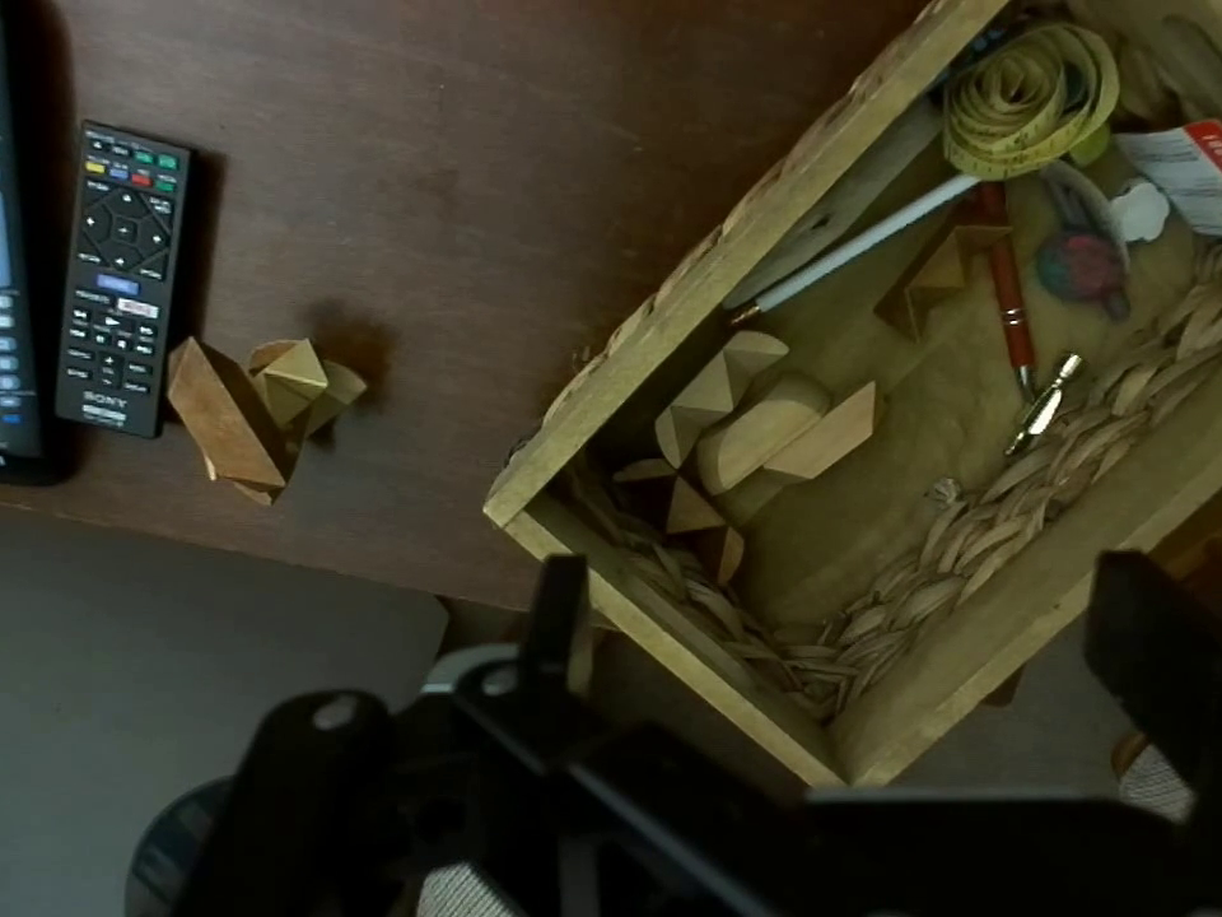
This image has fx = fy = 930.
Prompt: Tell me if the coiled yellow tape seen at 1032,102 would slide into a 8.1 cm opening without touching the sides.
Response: yes

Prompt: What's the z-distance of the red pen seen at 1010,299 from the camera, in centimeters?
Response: around 42.4 cm

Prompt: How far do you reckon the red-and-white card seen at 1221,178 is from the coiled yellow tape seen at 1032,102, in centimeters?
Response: around 7.7 cm

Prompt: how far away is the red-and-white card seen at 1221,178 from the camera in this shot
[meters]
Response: around 0.357 m

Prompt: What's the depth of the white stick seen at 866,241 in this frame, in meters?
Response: around 0.402 m

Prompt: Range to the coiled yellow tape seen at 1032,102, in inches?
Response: around 14.4 in

